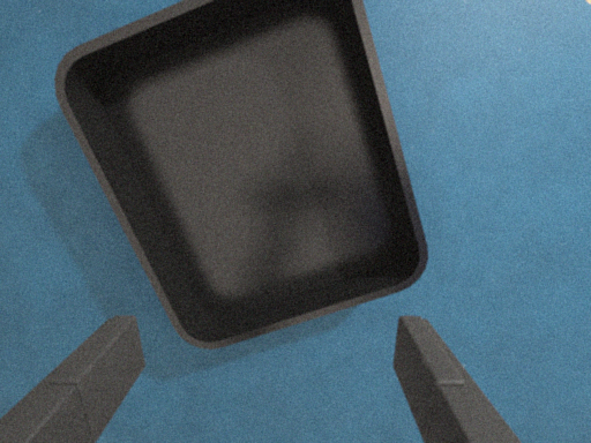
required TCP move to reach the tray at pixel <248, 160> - left: 3 centimetres; up: 5 centimetres; forward: 16 centimetres
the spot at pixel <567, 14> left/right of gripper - right
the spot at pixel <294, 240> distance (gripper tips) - 16 centimetres
